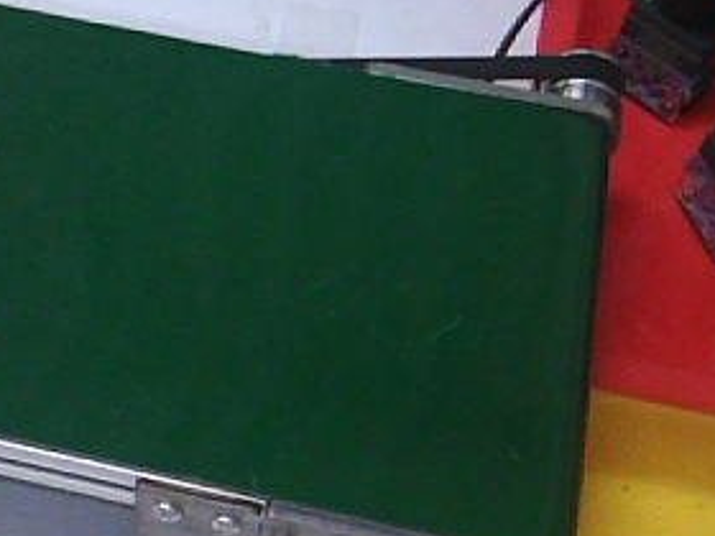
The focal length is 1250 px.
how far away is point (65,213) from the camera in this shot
About 354 mm from the camera.
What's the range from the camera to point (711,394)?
391 mm or so.
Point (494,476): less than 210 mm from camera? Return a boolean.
False
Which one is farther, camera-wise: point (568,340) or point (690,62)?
Point (690,62), by depth.
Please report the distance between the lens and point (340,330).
Close to 344 mm.
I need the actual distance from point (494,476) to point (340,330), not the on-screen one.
About 57 mm apart.
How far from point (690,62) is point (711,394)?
Straight line: 136 mm.
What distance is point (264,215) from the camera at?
Maybe 362 mm.
